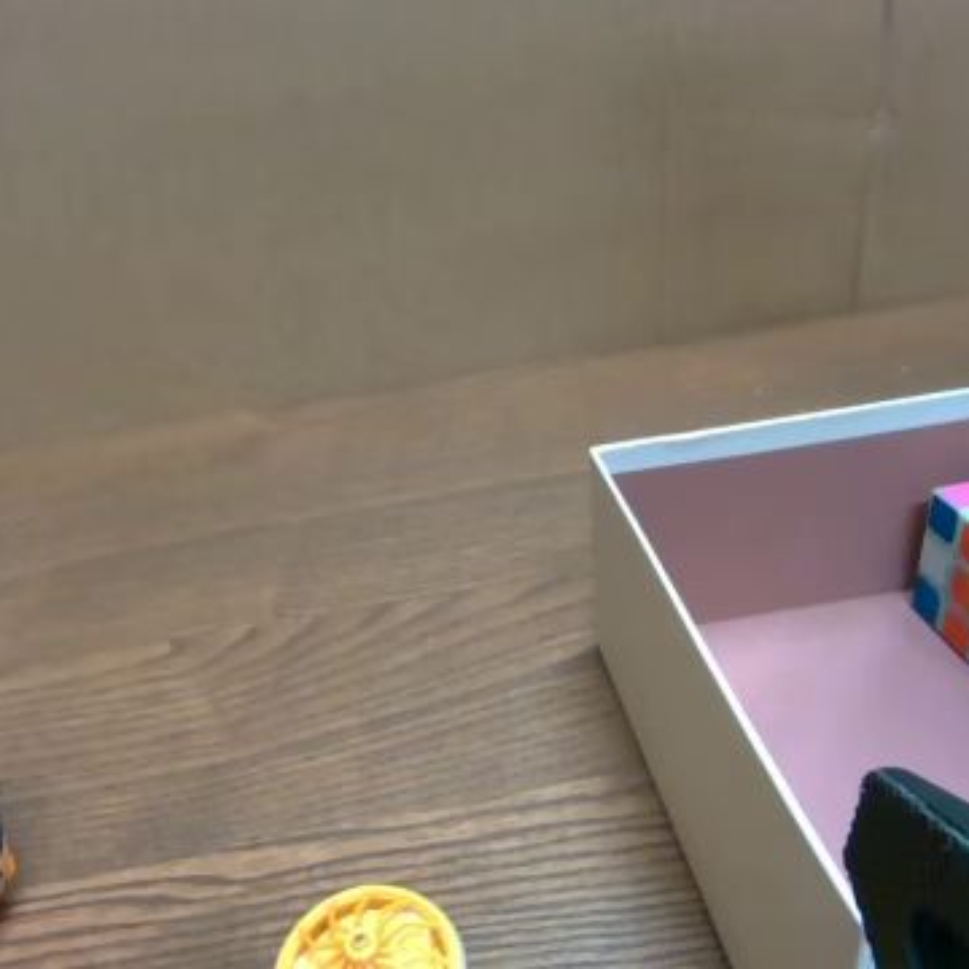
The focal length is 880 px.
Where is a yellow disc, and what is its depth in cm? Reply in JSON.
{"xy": [378, 927], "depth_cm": 23.9}
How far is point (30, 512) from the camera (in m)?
0.524
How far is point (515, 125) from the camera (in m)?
0.539
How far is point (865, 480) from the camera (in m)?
0.328
